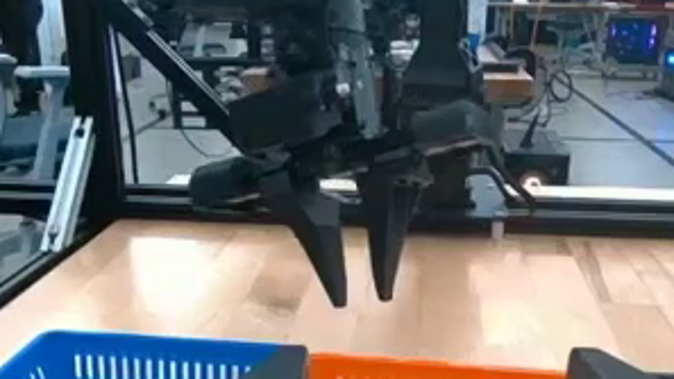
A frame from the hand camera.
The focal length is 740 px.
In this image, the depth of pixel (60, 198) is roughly 714 mm.
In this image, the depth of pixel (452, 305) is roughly 588 mm.
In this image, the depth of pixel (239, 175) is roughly 440 mm.
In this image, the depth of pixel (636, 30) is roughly 3965 mm.
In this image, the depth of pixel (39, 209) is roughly 790 mm.
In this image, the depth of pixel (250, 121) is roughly 396 mm.
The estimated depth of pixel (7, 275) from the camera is 627 mm.
